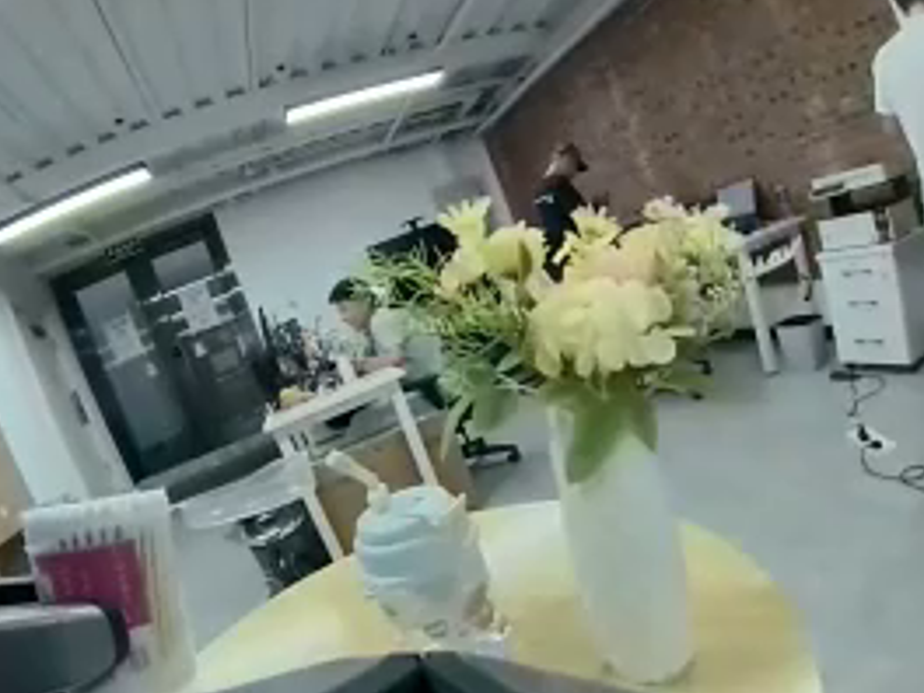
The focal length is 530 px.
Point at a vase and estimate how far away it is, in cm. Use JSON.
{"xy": [621, 523], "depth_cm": 28.8}
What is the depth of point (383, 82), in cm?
335.1
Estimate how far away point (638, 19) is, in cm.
300.6
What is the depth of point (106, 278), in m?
4.39
